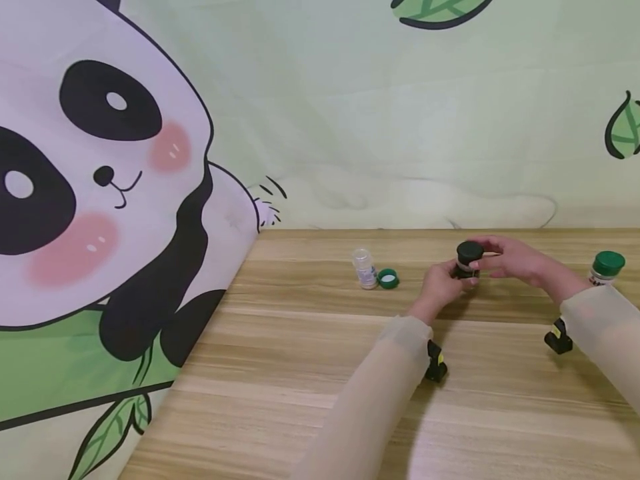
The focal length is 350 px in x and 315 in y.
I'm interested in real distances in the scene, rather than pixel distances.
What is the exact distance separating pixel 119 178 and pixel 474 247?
0.529 m

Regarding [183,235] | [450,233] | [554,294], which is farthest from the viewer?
[450,233]

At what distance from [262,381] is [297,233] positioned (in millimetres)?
382

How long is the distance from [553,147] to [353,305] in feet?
1.458

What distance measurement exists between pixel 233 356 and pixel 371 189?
0.418 m

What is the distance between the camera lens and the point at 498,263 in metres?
0.477

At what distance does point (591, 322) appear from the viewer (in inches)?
14.11

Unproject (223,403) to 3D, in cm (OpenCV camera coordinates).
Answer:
(-14.6, 28.1, 56.0)

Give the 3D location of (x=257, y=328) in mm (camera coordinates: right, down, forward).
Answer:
(-111, 177, 643)

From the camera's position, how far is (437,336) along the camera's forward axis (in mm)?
542

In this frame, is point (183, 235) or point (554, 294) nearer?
point (554, 294)

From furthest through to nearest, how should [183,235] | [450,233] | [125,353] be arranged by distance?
[450,233] > [183,235] > [125,353]

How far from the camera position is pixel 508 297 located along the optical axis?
1.829ft

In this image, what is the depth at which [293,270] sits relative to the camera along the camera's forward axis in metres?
0.743

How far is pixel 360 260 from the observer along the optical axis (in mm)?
592

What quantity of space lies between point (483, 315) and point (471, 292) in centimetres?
5.4

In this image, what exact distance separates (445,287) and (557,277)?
150mm

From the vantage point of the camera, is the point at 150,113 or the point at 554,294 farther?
the point at 150,113

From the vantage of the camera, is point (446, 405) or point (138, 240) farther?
point (138, 240)

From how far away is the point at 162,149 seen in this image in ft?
1.889

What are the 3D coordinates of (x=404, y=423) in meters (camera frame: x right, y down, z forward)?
(0.115, 0.279, 0.460)

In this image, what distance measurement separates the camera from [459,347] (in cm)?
51.5

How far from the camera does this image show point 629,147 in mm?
472
